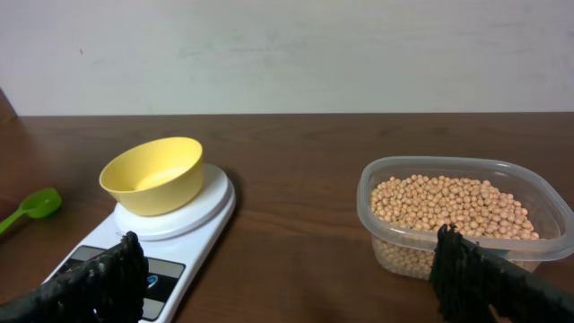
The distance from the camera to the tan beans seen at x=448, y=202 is 26.8 centimetres.
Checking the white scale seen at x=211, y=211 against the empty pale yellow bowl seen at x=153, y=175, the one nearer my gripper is the white scale.
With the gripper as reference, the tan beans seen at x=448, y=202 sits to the right.
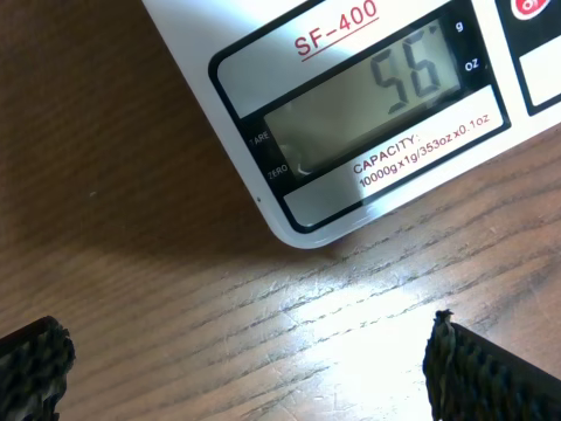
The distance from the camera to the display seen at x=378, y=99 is 10.3 centimetres.
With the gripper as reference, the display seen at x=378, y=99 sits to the right.
